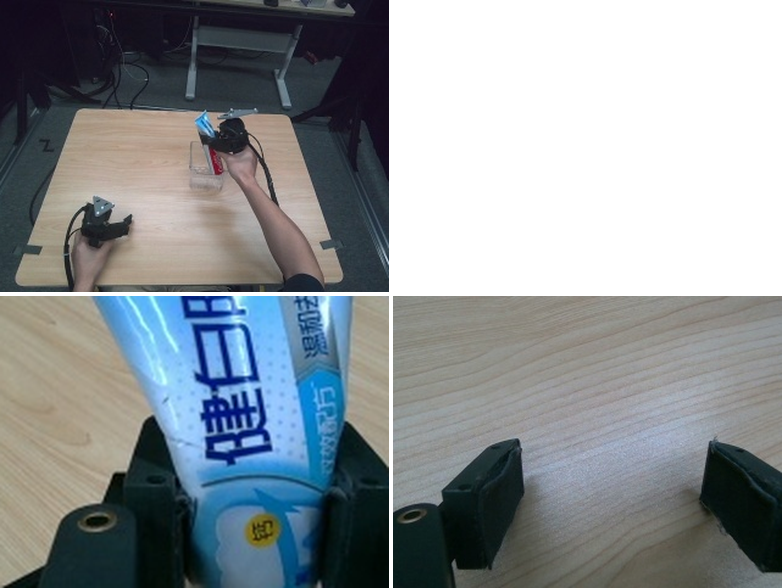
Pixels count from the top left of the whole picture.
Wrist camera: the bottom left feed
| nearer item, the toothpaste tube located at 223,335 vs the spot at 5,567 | toothpaste tube located at 223,335 |
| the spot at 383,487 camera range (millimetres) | 76 |
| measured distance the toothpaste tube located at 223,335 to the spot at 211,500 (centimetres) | 2.8 |
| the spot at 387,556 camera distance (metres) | 0.077 |
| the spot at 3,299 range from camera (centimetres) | 41.1 |
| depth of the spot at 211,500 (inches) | 3.2 |
